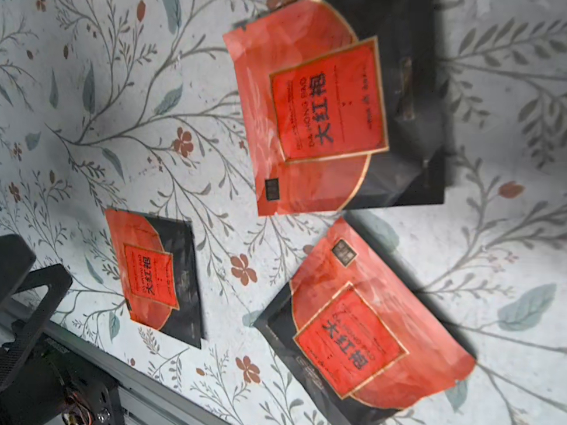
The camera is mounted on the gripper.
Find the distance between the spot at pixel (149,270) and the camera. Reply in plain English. Along the camera's viewing axis, the spot at pixel (149,270) is 270 millimeters out.
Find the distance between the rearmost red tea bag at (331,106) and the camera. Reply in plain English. Along the camera's viewing axis, the rearmost red tea bag at (331,106) is 162 millimeters out.
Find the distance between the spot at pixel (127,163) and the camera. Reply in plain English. Along the camera's viewing axis, the spot at pixel (127,163) is 257 millimeters out.
